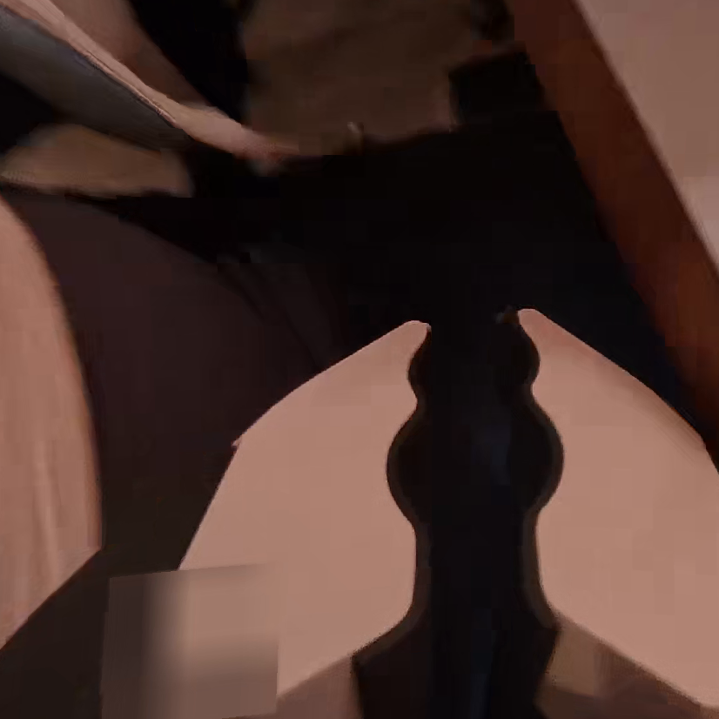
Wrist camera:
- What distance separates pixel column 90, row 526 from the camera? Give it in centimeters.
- 13.2 cm
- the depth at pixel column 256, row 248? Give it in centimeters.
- 19.0 cm
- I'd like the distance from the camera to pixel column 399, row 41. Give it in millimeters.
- 1082 mm
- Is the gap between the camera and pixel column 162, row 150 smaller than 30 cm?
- Yes
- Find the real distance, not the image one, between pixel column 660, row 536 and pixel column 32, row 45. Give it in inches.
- 6.7 in
